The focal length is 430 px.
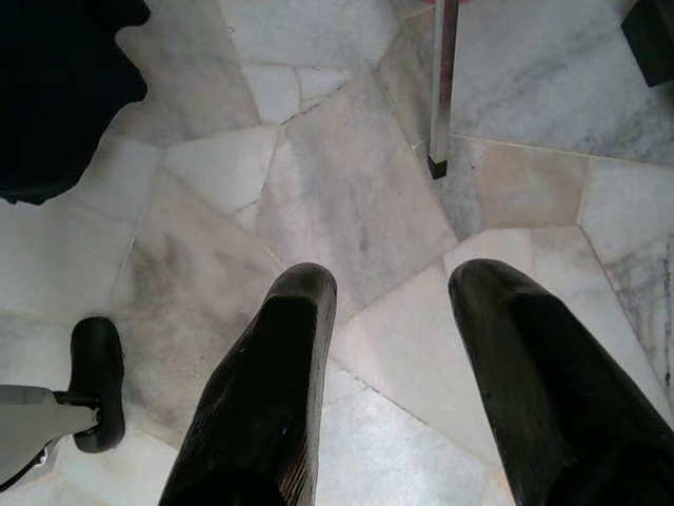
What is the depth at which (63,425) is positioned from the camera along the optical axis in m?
0.517

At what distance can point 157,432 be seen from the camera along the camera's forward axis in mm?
644

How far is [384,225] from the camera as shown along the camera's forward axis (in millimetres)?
683

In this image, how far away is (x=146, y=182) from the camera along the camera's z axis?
2.234 ft

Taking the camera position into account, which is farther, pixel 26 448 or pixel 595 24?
pixel 595 24

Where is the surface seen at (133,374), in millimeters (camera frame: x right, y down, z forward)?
(-312, 195, 651)

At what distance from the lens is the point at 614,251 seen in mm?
688

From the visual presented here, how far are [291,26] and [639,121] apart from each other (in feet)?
1.959

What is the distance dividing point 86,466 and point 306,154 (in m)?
0.583

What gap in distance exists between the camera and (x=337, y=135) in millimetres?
695

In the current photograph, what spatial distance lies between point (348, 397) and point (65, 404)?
0.378m

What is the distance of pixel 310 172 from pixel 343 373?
322 mm

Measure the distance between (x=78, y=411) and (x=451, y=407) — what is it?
52.0 cm

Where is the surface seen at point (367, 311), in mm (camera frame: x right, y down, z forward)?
(47, 101, 670)

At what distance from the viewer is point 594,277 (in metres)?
0.684

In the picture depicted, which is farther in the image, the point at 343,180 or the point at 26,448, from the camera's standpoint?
the point at 343,180

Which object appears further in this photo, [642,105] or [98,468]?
[642,105]

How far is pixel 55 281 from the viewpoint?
663mm

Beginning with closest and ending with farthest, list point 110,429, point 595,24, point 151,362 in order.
point 110,429 < point 151,362 < point 595,24

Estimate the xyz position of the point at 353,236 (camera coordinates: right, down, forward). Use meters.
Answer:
(0.026, -0.017, 0.681)

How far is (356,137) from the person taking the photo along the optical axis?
695 millimetres

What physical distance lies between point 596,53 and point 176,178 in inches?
28.44

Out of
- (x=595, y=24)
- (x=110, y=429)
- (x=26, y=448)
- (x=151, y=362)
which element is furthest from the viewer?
(x=595, y=24)
